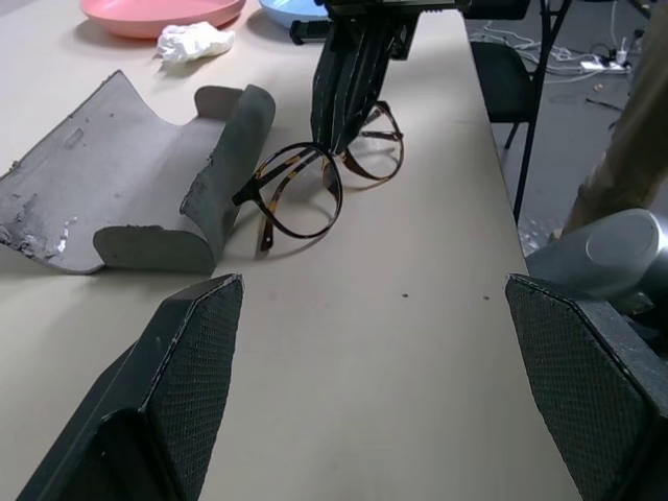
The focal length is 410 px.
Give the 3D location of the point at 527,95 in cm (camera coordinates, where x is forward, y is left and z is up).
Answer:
(95.1, -45.0, 36.4)

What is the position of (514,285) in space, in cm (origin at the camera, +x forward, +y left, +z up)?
(9.8, -4.3, -0.8)

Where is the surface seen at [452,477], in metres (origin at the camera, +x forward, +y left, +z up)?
(0.134, -0.039, -0.074)

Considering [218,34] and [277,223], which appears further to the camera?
[218,34]

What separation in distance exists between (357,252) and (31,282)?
16.4 cm

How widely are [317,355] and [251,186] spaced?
9.8 cm

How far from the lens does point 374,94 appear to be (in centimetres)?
21.7

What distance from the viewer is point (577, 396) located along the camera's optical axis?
0.072m

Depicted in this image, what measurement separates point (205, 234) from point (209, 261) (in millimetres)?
16

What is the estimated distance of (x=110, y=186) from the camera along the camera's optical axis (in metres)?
0.257

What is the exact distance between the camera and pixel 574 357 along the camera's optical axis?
0.073 meters

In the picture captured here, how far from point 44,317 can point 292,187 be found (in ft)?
0.468

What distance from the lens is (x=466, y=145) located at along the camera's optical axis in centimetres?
27.4

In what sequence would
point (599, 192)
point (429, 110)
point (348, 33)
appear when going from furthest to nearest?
point (599, 192) → point (429, 110) → point (348, 33)

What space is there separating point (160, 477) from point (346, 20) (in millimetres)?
221

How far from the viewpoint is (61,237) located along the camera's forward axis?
0.715ft

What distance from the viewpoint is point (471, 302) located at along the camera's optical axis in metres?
0.185

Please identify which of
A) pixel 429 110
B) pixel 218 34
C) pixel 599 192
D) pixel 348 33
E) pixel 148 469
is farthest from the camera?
pixel 599 192

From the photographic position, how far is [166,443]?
0.201 ft

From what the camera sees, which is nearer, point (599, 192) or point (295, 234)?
point (295, 234)

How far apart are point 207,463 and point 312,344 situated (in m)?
0.099

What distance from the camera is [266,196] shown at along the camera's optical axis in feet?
0.794

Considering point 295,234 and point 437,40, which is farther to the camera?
point 437,40
